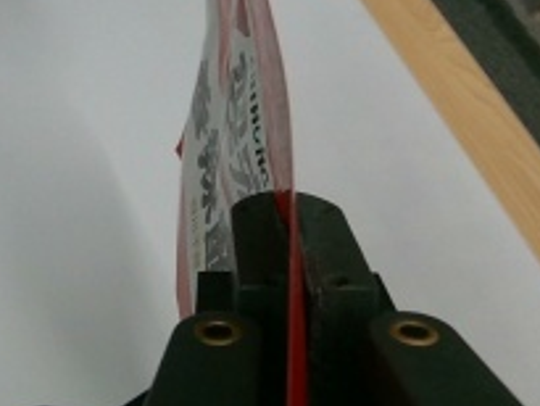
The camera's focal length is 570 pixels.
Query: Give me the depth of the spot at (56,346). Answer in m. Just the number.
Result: 0.329
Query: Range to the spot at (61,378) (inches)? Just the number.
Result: 12.7
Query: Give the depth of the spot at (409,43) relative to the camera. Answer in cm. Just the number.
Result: 52.2
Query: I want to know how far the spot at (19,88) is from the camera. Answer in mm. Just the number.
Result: 391
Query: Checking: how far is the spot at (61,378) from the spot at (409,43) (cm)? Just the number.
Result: 39.9
